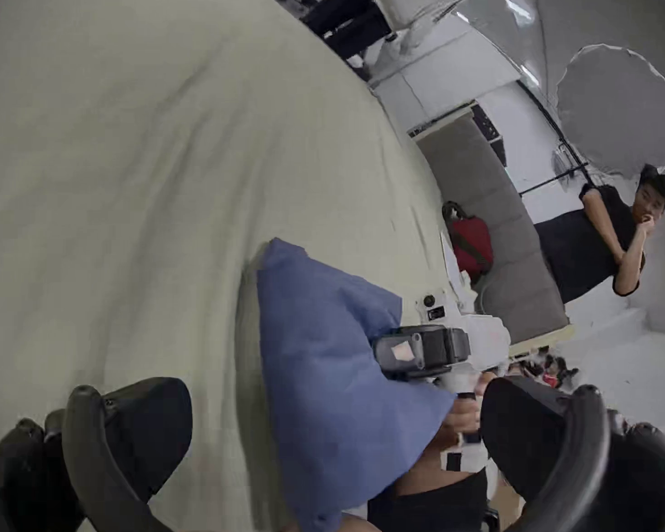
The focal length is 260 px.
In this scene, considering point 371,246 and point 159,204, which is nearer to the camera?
point 159,204

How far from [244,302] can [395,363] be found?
5.45 inches

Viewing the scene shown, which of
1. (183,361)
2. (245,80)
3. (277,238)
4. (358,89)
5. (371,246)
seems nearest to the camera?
(183,361)

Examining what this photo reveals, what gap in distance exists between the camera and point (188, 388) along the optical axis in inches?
5.28

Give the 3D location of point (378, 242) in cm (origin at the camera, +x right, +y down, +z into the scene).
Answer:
(7.8, -4.0, 42.9)

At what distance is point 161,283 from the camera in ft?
0.470

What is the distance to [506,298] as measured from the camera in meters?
0.897

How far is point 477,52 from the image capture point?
200.3 centimetres

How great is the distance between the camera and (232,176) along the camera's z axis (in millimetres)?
220

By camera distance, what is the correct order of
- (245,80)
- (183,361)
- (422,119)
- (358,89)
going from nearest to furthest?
(183,361)
(245,80)
(358,89)
(422,119)

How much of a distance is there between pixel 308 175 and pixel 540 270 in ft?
3.301

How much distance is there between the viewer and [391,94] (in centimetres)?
275.3

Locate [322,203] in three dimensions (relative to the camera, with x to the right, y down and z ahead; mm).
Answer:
(-14, -82, 329)

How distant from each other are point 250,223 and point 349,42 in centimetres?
124.8

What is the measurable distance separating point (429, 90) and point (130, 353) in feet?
11.039

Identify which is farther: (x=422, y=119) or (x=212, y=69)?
(x=422, y=119)

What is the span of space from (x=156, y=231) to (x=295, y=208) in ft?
0.521

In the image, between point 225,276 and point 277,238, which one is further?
point 277,238

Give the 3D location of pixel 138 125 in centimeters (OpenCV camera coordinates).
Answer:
(-15.9, -11.2, 15.0)

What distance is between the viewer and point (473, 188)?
1016 millimetres

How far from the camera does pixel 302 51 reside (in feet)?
1.707

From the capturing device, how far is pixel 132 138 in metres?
0.144

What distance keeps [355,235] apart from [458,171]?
0.985 meters
